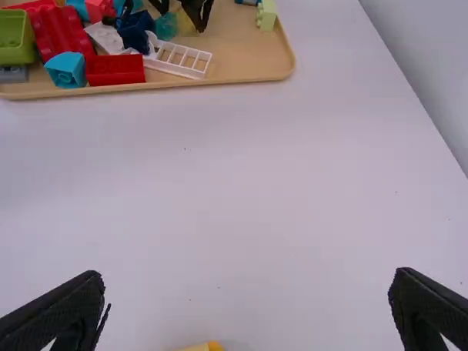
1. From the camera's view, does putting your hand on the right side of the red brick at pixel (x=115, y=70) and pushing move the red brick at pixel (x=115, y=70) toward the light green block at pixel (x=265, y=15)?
no
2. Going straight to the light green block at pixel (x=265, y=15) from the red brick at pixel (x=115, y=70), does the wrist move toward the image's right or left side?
right
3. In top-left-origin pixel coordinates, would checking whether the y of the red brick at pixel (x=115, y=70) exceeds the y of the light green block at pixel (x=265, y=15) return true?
yes
